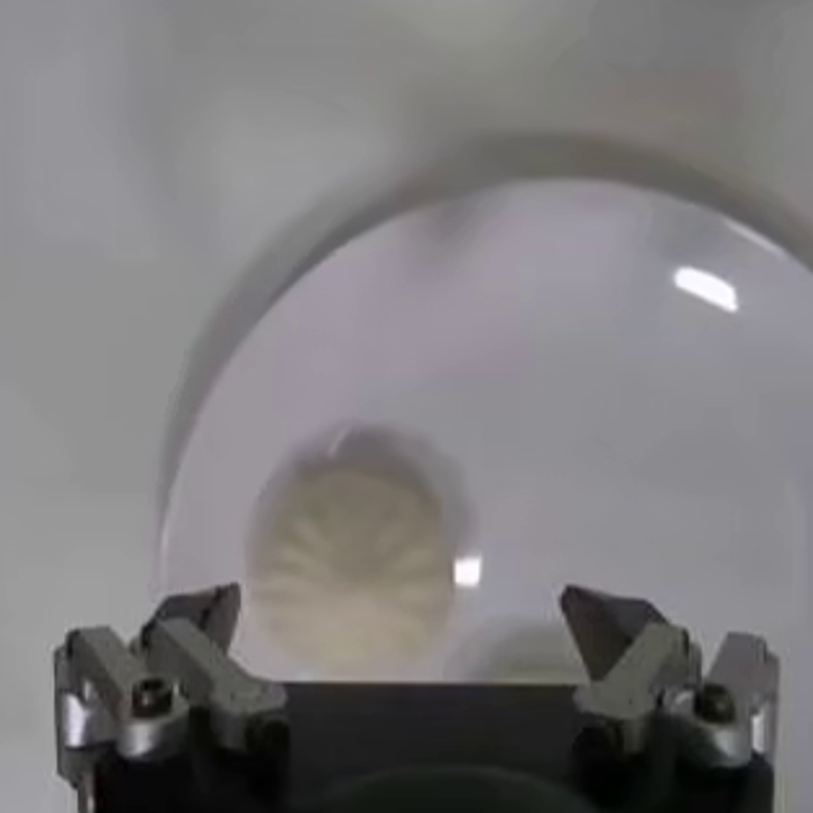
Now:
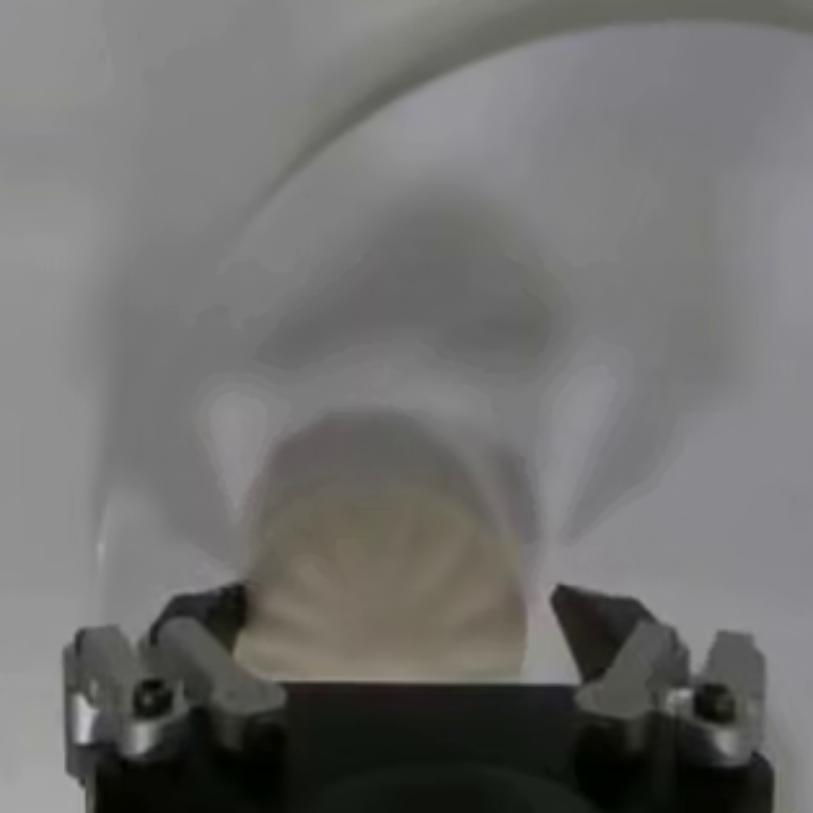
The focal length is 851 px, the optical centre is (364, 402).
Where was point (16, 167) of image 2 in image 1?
[116, 234]
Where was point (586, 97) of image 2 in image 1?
[524, 210]
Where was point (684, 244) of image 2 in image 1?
[591, 317]
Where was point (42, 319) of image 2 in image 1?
[127, 344]
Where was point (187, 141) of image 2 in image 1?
[239, 223]
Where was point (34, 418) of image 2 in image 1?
[116, 414]
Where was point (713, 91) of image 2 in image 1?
[615, 211]
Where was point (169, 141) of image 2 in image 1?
[226, 222]
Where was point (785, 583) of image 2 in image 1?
[657, 568]
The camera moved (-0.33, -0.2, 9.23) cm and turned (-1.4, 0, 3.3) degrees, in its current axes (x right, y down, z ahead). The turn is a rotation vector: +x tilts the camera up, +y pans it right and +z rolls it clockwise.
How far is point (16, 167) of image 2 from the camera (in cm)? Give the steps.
Match in image 1: (116, 234)
Lens distortion: small
Corrected for the turn = (116, 234) rotated by (1.4, 0, -3.3) degrees = (105, 227)
Parallax in x = 105 − 16 = 89 px
Pixels from centre = 105 − 364 = -259 px
Depth = (focal length × move right − pixels from centre × move ahead) / parallax = (851 × (-0.33) − (-259) × 9.23) / 89 = (-280.83 − (-2390.57)) / 89 = 2109.74 / 89 = 23.7 cm
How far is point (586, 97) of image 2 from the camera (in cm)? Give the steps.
Match in image 1: (524, 210)
Lens distortion: small
Corrected for the turn = (524, 210) rotated by (1.4, 0, -3.3) degrees = (513, 179)
Parallax in y = 179 − 97 = 82 px
Pixels from centre = 179 − 402 = -223 px
Depth = (focal length × move down − pixels from centre × move ahead) / parallax = (851 × (-0.2) − (-223) × 9.23) / 82 = (-170.2 − (-2058.29)) / 82 = 1888.09 / 82 = 23.0 cm
